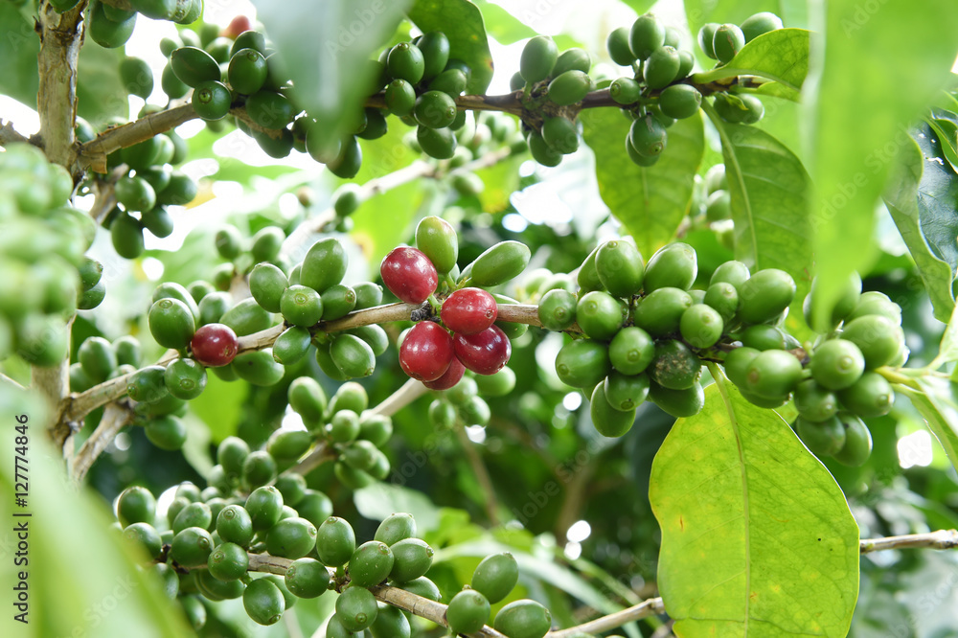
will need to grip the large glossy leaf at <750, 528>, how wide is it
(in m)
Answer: 0.056
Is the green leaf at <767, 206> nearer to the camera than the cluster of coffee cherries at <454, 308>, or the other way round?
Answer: cluster of coffee cherries
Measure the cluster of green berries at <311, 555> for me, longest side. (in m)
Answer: 0.126
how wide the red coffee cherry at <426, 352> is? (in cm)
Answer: 1.4
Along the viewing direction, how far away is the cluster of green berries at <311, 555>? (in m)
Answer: 0.305
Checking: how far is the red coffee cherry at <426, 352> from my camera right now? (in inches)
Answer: 10.2
